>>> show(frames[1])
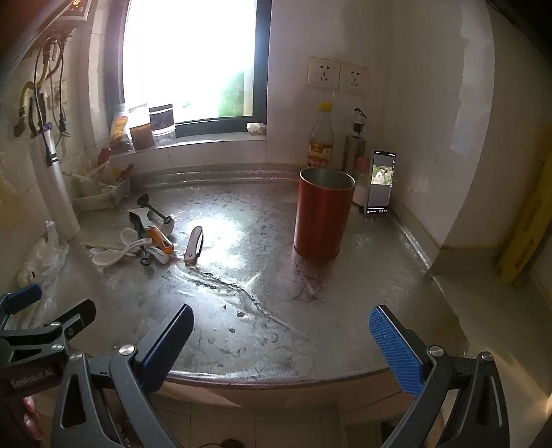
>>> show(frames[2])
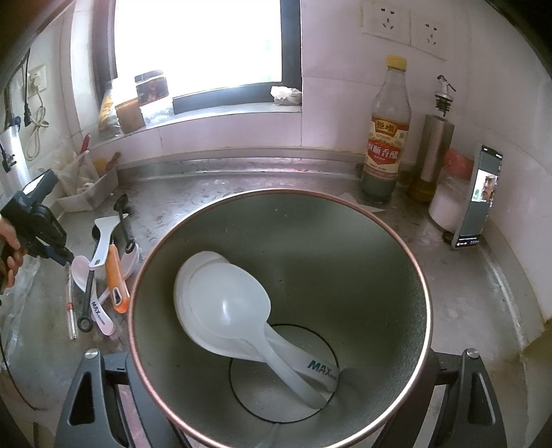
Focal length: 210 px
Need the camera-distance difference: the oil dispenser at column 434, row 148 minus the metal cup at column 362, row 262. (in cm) 16 cm
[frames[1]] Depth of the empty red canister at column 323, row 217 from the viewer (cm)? 31 cm
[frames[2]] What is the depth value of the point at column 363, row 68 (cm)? 24 cm
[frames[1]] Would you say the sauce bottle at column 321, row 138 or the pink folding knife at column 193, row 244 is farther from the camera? the sauce bottle
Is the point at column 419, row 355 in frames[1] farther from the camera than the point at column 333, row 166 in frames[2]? no
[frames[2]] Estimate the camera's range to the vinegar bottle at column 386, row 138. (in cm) 26 cm
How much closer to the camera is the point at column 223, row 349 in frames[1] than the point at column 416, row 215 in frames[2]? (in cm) 7 cm
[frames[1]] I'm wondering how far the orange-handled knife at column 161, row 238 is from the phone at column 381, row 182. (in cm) 49 cm
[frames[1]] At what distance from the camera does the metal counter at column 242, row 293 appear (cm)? 30 cm
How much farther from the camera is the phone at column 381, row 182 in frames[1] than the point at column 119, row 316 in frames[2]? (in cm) 27 cm
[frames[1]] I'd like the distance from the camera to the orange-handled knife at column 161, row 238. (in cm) 35 cm
